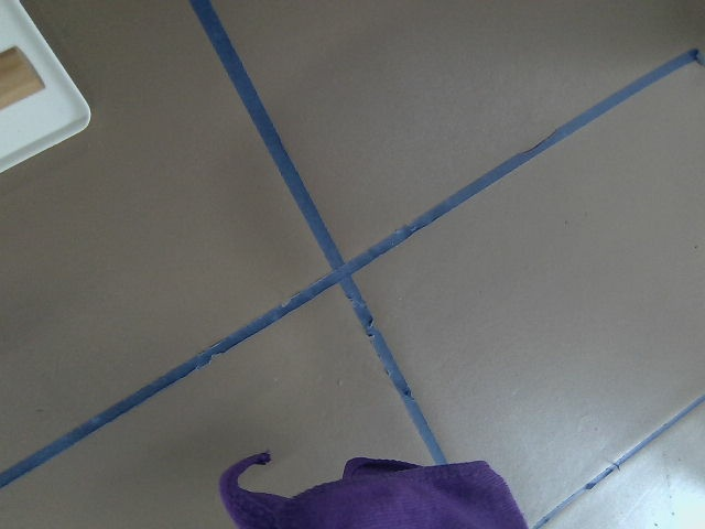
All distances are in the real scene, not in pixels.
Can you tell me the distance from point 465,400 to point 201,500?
230 mm

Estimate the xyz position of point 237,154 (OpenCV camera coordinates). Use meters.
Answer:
(-0.069, -0.068, 0.307)

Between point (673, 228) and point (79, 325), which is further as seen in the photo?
point (673, 228)

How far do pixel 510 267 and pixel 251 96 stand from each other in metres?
0.244

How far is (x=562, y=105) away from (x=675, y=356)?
0.333 metres

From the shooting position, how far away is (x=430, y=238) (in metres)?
0.381

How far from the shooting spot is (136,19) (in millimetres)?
265

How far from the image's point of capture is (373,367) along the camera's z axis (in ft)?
1.312

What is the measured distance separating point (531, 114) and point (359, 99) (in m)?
0.138

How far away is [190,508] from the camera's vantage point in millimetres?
377

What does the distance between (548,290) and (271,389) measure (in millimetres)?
250

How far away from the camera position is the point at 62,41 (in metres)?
0.256

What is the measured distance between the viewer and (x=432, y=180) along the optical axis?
0.364m

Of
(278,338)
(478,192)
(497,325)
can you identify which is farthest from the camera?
(497,325)

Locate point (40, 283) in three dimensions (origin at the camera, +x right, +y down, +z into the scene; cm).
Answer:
(-17.7, 0.9, 28.9)

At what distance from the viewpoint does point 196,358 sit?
0.341m

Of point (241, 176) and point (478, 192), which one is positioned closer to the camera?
point (241, 176)

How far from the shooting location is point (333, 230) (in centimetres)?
34.8

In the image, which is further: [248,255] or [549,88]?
[549,88]

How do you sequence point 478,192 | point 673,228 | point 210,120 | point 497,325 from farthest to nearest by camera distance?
1. point 673,228
2. point 497,325
3. point 478,192
4. point 210,120

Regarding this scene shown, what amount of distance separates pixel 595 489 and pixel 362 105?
50.9 centimetres

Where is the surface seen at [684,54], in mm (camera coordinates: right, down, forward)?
(271, -174, 416)

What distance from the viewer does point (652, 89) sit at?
415 millimetres
